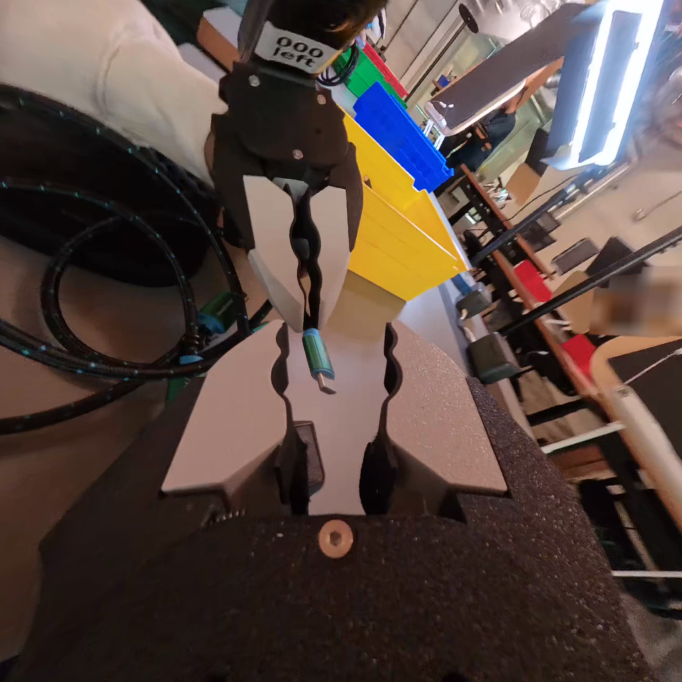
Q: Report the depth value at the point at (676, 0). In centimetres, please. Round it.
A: 272 centimetres
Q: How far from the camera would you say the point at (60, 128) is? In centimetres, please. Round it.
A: 19 centimetres
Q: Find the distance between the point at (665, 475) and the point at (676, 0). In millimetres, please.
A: 5058 millimetres
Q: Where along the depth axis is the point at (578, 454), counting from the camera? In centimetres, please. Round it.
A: 212 centimetres
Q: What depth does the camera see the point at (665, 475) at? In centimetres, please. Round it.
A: 29 centimetres
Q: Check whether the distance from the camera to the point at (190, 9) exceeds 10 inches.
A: yes
